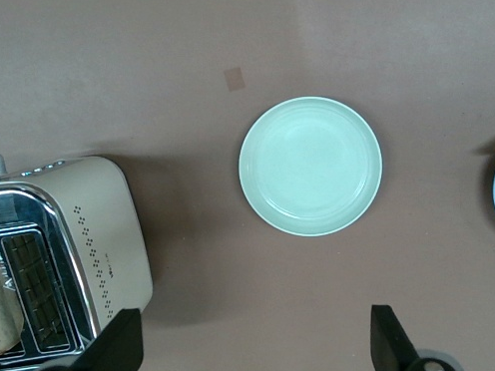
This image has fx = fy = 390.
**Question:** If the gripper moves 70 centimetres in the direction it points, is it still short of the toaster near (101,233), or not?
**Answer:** No

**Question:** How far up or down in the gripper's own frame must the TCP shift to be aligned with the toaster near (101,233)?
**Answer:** Down by 4.3 centimetres

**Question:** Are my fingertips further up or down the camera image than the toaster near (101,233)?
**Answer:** Down

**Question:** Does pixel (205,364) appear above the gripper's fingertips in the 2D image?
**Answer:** No

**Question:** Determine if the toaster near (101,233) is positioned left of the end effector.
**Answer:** Yes

